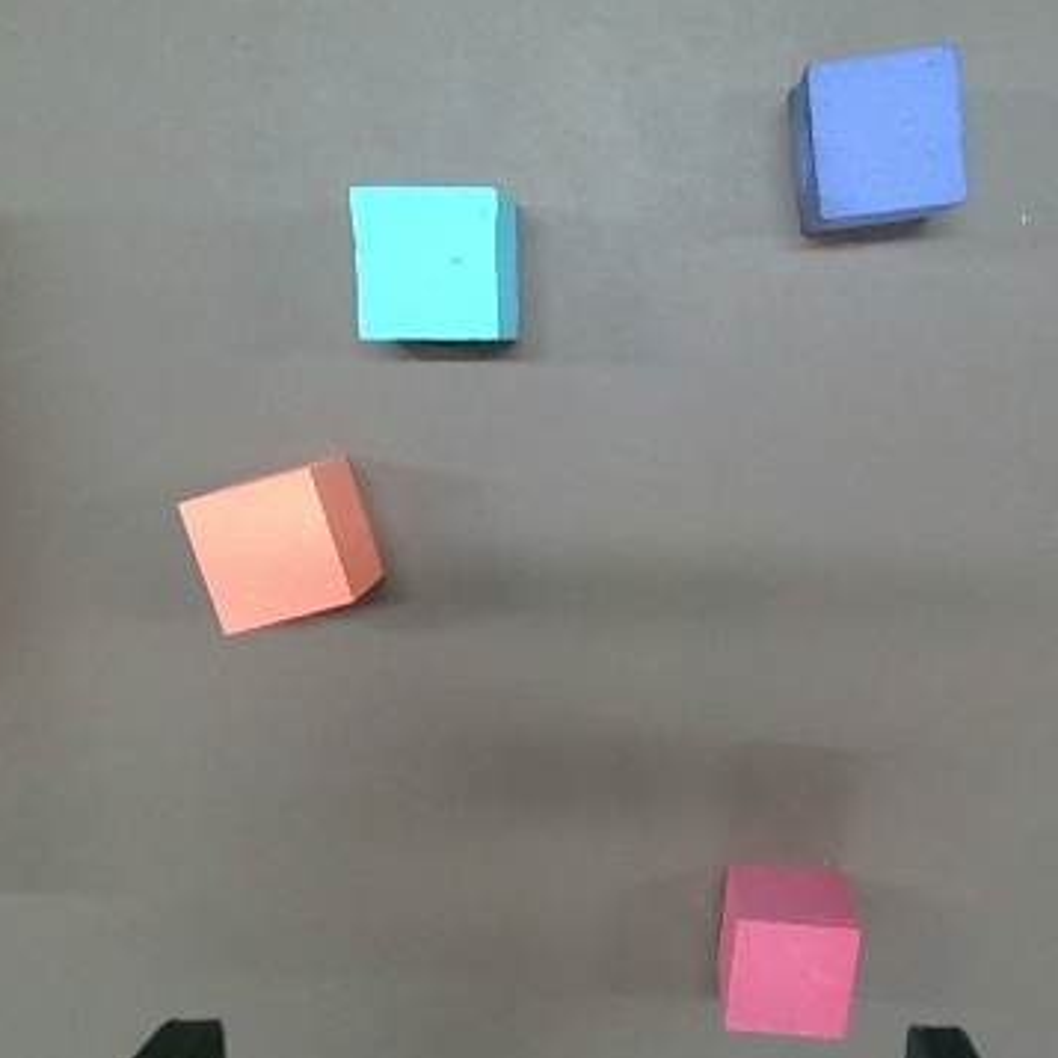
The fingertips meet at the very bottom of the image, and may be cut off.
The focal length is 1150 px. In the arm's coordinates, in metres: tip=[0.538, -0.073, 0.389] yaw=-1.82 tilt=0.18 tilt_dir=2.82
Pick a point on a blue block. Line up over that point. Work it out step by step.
Blue block: at (875, 117)
Going straight down, the gripper lands at: (631, 524)
Offset right in the image ≈ 0.099 m
Offset up in the image ≈ 0.170 m
Image right, in the arm's axes = (cos(yaw), sin(yaw)) = (cos(-1.82), sin(-1.82)) = (-0.247, -0.969)
Image up, in the arm's axes = (-sin(yaw), cos(yaw)) = (0.969, -0.247)
Move = offset right × image right + offset up × image up = 0.099 × (-0.247, -0.969) + 0.170 × (0.969, -0.247) = (0.140, -0.138) m
New position = tip + move = (0.538, -0.073) + (0.140, -0.138) = (0.678, -0.211) m
Distance to move = √(0.140² + (-0.138)²) = 0.197 m
Lined up to begin with (within 0.02 m)? 0.197 ≥ 0.02, so no
